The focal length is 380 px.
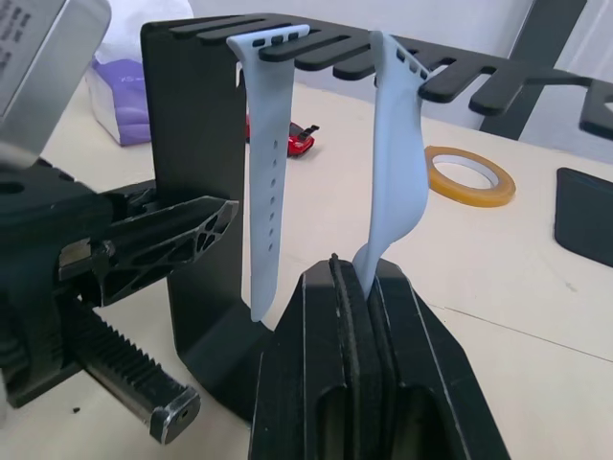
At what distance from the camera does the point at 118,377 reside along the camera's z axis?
0.314 feet

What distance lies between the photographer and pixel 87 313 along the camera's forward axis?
0.105 m

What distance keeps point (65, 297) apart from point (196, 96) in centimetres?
7.4

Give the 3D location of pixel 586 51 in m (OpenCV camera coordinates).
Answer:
(0.442, -0.281, 0.600)

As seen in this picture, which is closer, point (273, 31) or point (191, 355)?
point (273, 31)

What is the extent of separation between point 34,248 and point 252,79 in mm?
68

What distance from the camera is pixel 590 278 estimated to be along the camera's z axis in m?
0.321

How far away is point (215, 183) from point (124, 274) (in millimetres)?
56

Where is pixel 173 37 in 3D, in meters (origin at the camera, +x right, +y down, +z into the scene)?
(-0.038, -0.054, 0.108)

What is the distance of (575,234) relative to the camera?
0.369 m

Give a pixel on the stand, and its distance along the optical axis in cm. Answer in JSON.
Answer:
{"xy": [192, 172], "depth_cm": 14.3}

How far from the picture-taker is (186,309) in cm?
17.9

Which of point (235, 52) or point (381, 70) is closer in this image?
point (381, 70)

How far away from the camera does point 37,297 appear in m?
0.090

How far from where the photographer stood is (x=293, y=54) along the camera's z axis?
0.311ft

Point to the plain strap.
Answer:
[395, 162]

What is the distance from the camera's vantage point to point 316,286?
73mm

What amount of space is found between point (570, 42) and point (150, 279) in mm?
741

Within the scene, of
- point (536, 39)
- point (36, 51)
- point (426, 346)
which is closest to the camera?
point (426, 346)
